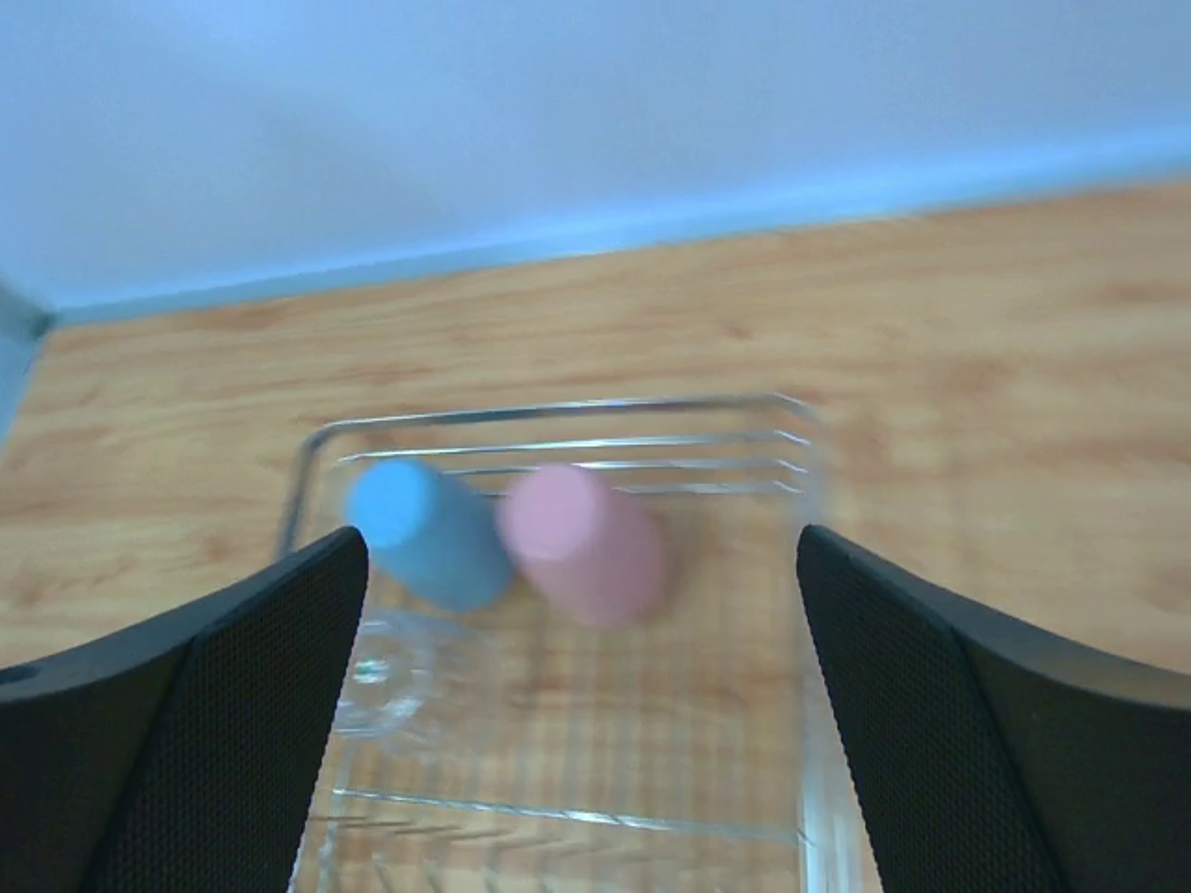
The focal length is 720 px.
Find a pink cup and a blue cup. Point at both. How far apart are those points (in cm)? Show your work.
Pink cup: at (581, 538), depth ≈ 35.6 cm
Blue cup: at (428, 529), depth ≈ 39.0 cm
Gap across the image ≈ 8.3 cm
Depth gap = 39.0 − 35.6 = 3.4 cm
Straight-line distance = √(gap across the image² + depth gap²) = √(8.3² + 3.4²) = 9.0 cm
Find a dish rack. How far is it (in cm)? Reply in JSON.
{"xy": [655, 754], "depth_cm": 42.2}
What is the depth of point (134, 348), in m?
0.690
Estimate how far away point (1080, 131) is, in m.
0.507
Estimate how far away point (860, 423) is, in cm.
46.5
